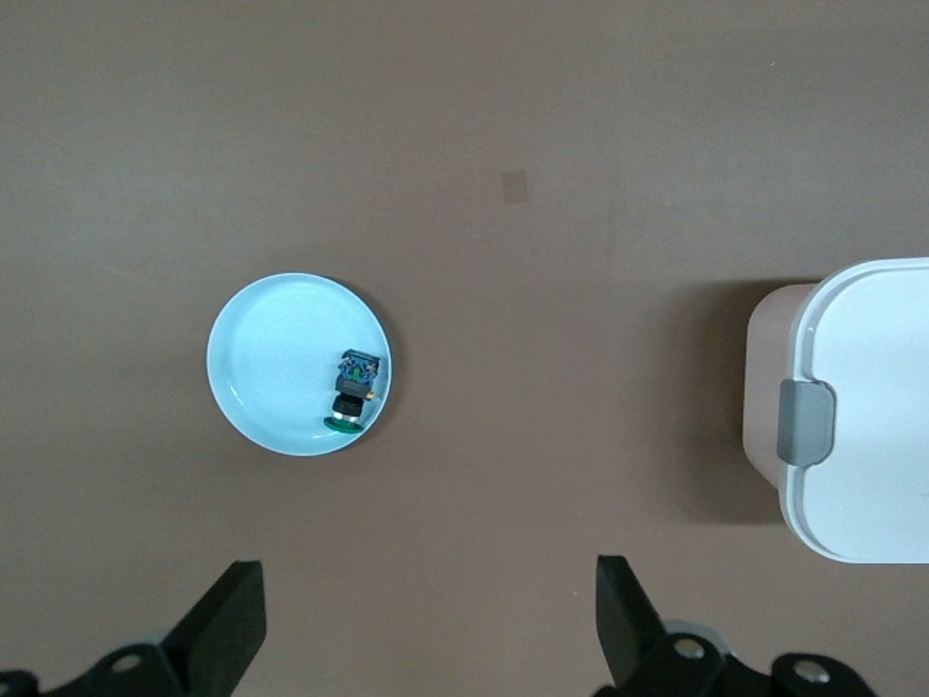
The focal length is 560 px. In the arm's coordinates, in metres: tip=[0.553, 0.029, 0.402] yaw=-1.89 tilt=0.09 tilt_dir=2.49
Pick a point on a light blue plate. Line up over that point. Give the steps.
Light blue plate: at (282, 334)
Going straight down, the gripper lands at: (470, 348)
Error right in the image: about -0.189 m
Error up in the image: about 0.017 m
Image right, in the arm's axes = (cos(yaw), sin(yaw)) = (cos(-1.89), sin(-1.89)) = (-0.314, -0.949)
Image up, in the arm's axes = (-sin(yaw), cos(yaw)) = (0.949, -0.314)
Move = error right * image right + error up * image up = -0.189 * (-0.314, -0.949) + 0.017 * (0.949, -0.314) = (0.075, 0.174) m
Goal = tip + move = (0.553, 0.029) + (0.075, 0.174) = (0.628, 0.203) m
Length of the move = sqrt(0.075^2 + 0.174^2) = 0.189 m
Lined up before the move (within 0.02 m)? 0.189 >= 0.02, so no
